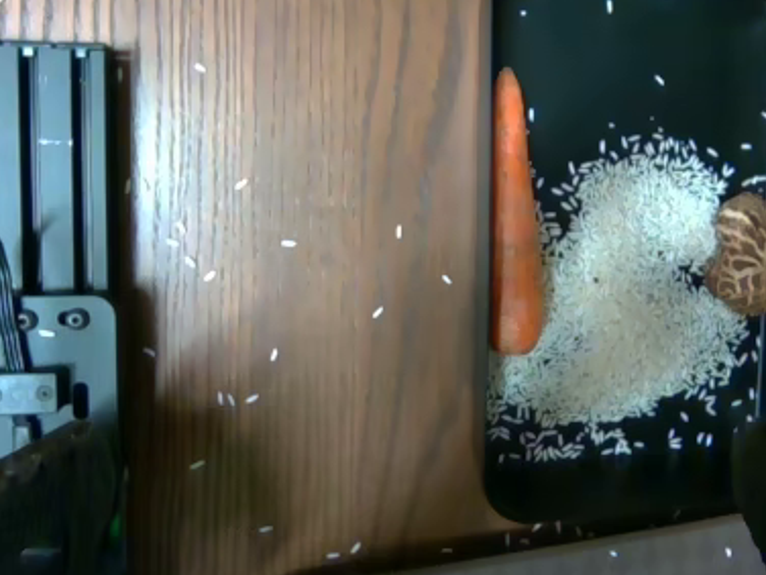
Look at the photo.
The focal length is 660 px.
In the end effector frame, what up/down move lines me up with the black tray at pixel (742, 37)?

Around 0.5 cm up, I think.

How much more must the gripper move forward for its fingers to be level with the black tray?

28.7 cm along the approach axis.

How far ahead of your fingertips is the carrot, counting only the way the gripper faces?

Approximately 20.1 cm.

